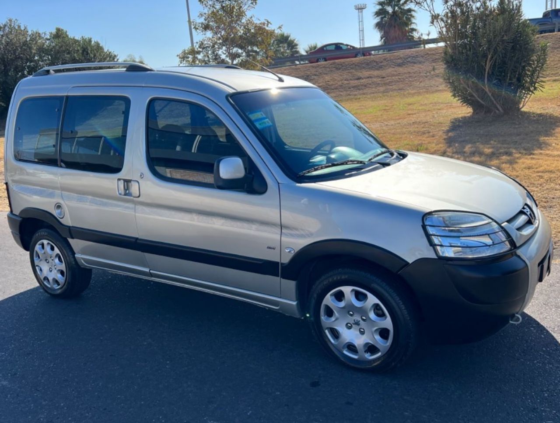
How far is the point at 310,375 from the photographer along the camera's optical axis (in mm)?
3604

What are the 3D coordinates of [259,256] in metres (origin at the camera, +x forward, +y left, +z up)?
(3.76, 0.14, -0.31)

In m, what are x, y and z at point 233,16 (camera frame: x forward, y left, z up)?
(16.77, 1.39, 5.89)

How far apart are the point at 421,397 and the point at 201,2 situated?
15.8m

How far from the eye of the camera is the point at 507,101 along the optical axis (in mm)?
12789

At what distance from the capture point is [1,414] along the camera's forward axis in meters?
3.39

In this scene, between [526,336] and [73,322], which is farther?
[73,322]

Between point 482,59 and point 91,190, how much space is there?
34.3ft

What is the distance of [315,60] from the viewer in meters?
34.9

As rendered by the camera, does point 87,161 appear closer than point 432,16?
Yes

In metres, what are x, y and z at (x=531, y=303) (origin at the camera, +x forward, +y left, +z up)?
(4.36, -1.97, -0.72)

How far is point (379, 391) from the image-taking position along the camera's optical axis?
132 inches

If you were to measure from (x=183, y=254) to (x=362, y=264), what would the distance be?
1393 millimetres

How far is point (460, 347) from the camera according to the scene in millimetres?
3828

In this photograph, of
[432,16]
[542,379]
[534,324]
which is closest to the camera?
[542,379]

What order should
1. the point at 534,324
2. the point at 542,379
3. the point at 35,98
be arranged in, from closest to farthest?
the point at 542,379 → the point at 534,324 → the point at 35,98

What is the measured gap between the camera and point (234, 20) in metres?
16.9

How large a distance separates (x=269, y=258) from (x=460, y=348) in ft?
4.76

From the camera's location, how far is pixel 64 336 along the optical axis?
440 cm

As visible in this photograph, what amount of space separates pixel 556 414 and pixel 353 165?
196 centimetres

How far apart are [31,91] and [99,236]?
156 cm

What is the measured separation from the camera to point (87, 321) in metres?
4.65
